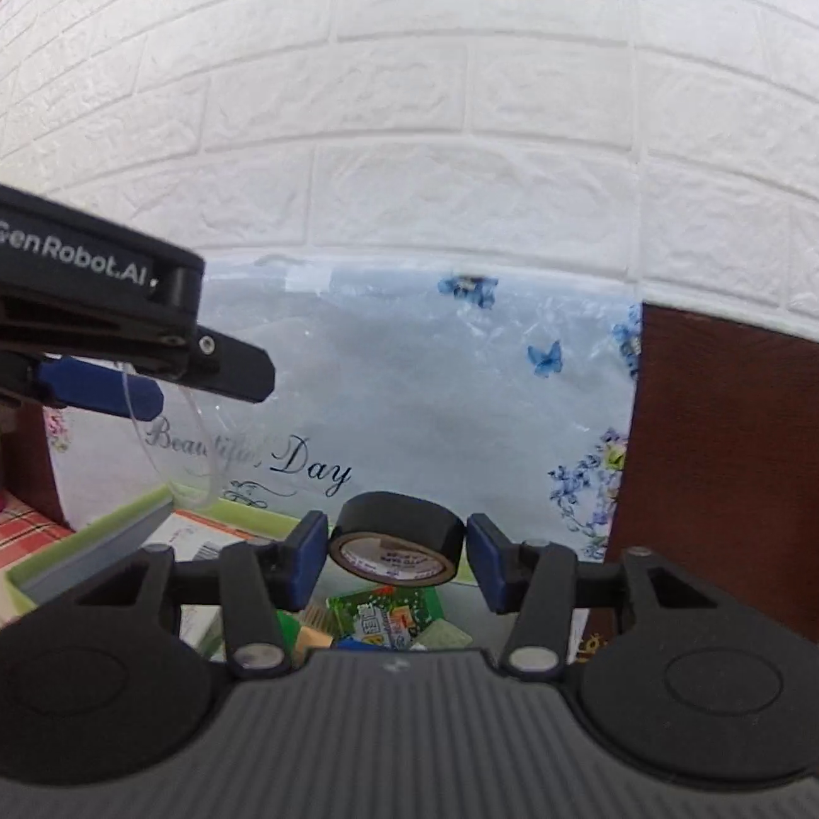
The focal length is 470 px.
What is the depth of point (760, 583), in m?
0.210
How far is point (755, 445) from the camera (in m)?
0.201
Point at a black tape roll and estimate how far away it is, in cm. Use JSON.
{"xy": [388, 538], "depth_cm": 12.3}
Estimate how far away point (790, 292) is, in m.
0.195
